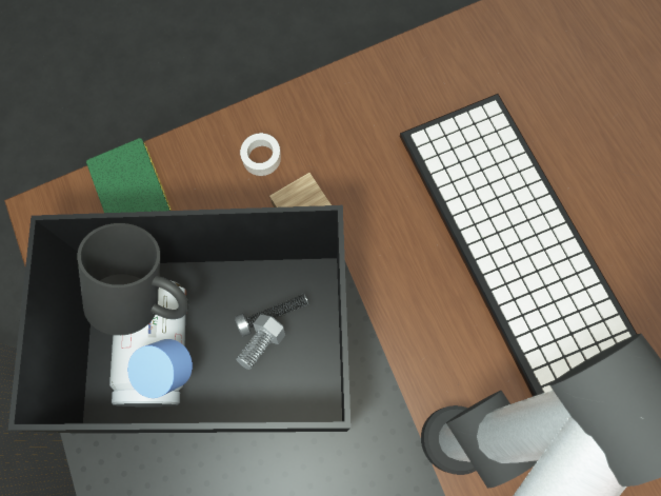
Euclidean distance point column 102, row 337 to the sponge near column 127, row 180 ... 190 mm
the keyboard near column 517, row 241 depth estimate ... 772 mm
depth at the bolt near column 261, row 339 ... 712 mm
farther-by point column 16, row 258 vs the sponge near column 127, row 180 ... 852 mm
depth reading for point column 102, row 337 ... 752 mm
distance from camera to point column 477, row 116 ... 814 mm
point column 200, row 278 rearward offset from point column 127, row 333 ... 125 mm
